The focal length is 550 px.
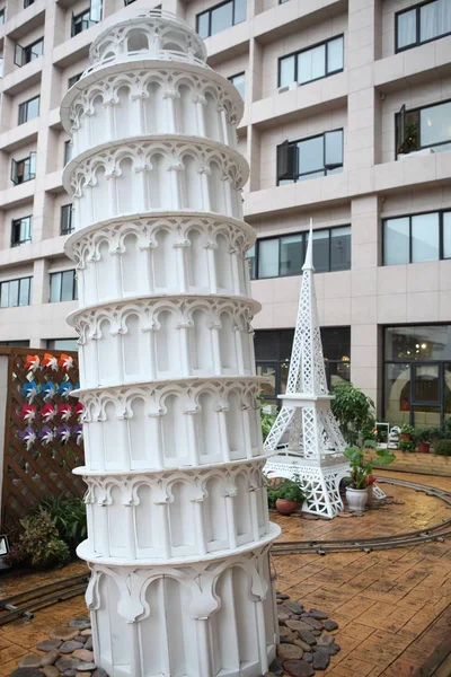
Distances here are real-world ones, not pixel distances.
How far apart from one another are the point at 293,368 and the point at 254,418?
21.9 ft

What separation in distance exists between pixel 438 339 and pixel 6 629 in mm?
14023

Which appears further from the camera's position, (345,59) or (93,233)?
(345,59)

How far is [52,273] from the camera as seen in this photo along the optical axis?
26000 millimetres

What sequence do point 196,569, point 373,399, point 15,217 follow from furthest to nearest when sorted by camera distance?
point 15,217 > point 373,399 > point 196,569

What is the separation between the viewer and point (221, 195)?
181 inches

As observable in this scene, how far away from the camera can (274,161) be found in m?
19.2

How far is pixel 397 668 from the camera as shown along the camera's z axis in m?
4.27

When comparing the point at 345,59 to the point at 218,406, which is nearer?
the point at 218,406

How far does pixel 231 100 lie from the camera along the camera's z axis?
16.0ft

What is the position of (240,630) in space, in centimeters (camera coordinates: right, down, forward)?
(12, 228, 428)

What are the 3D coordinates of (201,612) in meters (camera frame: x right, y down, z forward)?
(-0.18, 2.00, 4.00)

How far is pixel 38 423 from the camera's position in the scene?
7.31m

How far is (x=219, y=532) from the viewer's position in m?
4.18

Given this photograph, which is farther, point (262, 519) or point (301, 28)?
point (301, 28)

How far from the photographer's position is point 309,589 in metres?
6.04

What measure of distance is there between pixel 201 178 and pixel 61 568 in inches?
198

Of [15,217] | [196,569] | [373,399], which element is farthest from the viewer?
[15,217]

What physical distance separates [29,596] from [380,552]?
4466 millimetres

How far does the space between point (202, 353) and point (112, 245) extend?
110 centimetres

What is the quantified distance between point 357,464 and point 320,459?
657 mm

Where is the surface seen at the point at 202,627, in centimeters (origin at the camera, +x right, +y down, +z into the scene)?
(-17, 212, 401)

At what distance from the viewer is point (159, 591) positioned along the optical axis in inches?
161
